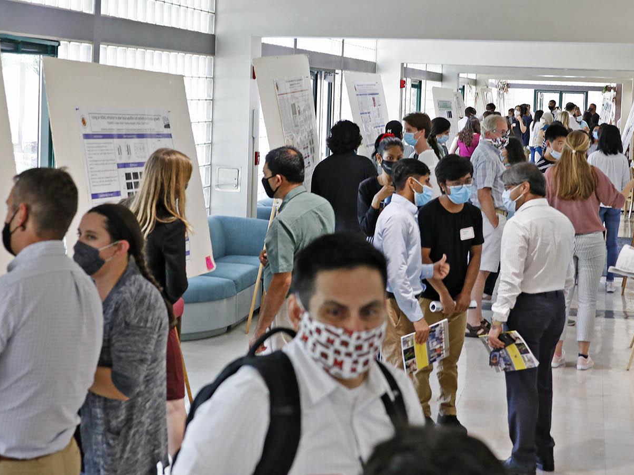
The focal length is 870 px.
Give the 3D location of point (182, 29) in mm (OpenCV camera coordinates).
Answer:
(-1277, -1967, 8195)

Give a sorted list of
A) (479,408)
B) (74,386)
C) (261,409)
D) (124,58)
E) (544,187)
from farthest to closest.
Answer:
(124,58) > (479,408) > (544,187) > (74,386) > (261,409)

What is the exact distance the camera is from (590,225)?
6.68 m

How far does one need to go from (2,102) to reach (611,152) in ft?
23.9

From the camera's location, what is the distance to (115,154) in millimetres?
4912

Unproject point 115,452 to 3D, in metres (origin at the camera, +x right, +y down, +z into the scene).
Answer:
(-0.73, 0.78, 3.13)

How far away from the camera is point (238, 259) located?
8572mm

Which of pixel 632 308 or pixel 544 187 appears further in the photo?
pixel 632 308

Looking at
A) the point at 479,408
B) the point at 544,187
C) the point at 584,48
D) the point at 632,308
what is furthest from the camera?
the point at 584,48

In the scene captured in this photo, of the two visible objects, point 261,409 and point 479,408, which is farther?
point 479,408

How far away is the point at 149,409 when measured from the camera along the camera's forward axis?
3.31 meters

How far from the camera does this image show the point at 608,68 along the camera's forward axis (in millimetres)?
18204

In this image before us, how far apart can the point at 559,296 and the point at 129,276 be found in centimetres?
250

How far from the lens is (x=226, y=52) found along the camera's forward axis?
30.2 feet

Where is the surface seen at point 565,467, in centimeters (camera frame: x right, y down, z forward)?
(142, 132, 502)

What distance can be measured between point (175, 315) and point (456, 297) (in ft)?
5.42

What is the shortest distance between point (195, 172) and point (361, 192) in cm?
137

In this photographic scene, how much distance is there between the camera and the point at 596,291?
6.89 metres

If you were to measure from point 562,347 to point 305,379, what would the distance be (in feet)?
20.4

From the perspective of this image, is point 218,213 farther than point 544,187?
Yes

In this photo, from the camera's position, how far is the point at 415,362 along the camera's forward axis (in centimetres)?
473

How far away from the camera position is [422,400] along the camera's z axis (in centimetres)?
529

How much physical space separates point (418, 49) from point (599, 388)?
32.5 feet
